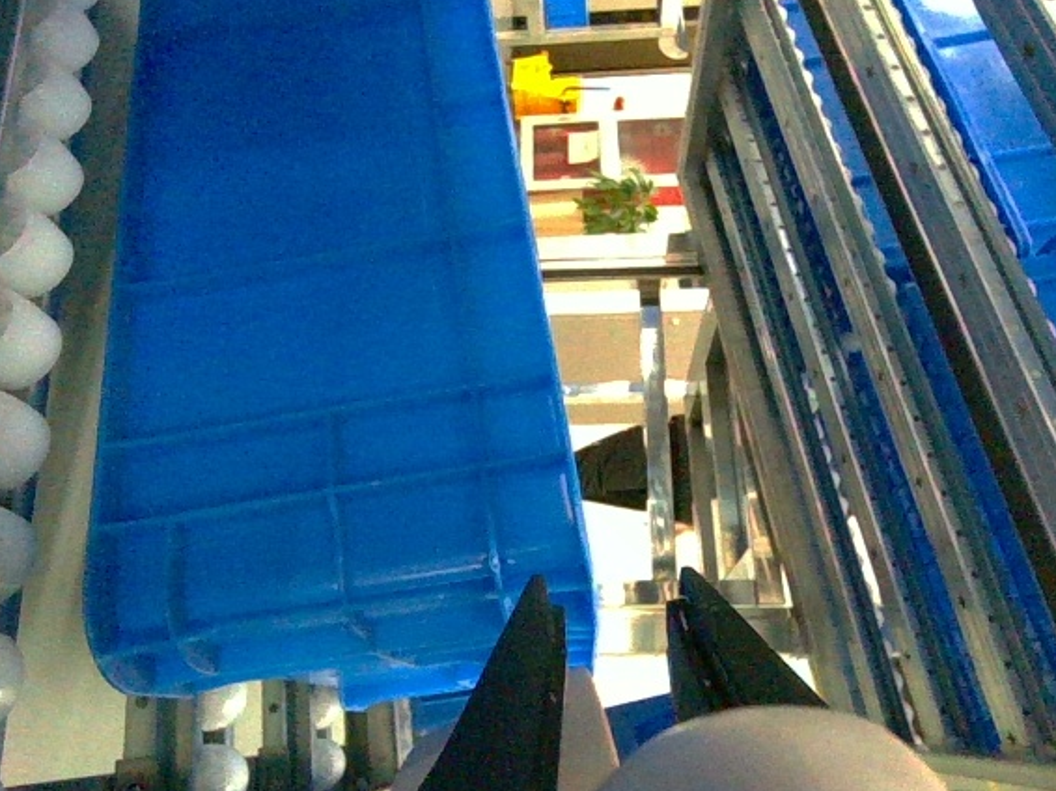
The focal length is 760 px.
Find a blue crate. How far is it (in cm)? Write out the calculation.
Location: (336, 489)
Endpoints: (108, 337), (549, 333)
Size in pixels = √((549 - 108)² + (337 - 333)²) = 441 px
Physical size ≈ 15.0 cm
Depth = focal length × physical size / size in pixels = 760 × 15.0 / 441 = 25.9 cm
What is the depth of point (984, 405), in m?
0.58
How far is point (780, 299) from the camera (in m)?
0.96
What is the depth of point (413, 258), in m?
0.27
